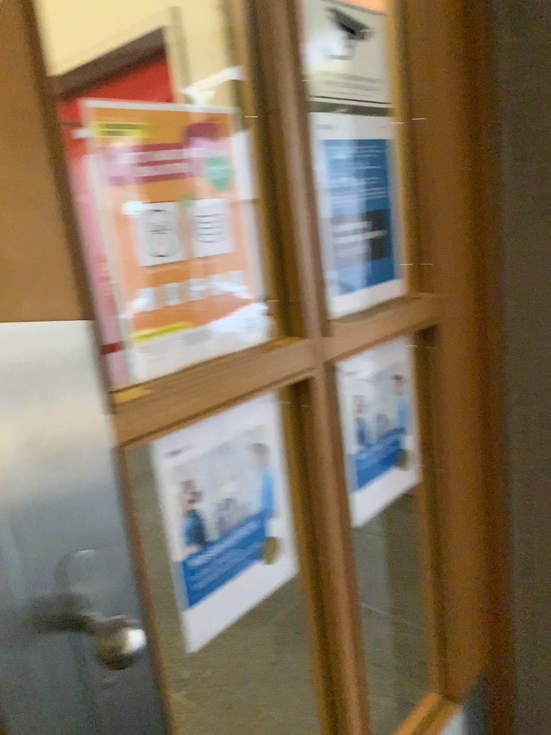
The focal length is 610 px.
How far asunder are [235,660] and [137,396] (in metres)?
1.62

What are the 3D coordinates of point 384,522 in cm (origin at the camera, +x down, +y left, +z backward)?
(52, -35, -196)

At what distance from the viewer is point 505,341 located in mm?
1267

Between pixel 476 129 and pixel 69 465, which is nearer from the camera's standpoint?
pixel 69 465

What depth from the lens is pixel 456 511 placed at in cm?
125

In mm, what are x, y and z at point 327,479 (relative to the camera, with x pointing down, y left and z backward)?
(183, -81, -932)

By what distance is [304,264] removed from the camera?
0.86 metres

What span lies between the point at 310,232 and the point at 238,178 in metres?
0.12

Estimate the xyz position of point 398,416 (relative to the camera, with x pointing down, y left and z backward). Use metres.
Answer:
(0.10, -0.23, -1.11)

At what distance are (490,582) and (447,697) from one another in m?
0.27

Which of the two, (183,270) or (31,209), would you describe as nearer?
(31,209)

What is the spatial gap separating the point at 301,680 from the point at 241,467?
1.31 metres

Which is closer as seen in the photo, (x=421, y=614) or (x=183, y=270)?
(x=183, y=270)

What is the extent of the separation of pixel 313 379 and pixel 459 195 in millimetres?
489

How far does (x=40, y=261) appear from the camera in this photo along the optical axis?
62 cm

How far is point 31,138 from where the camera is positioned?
1.95 feet

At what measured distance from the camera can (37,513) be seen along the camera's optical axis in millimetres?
608

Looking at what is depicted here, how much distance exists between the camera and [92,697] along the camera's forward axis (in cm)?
67

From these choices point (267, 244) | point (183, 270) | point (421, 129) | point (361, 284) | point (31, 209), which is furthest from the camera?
point (421, 129)

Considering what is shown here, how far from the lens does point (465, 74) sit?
1.10m

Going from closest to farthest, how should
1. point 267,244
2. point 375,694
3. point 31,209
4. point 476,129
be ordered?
1. point 31,209
2. point 267,244
3. point 476,129
4. point 375,694

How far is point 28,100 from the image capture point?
1.92 feet

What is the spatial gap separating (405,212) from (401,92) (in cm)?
20
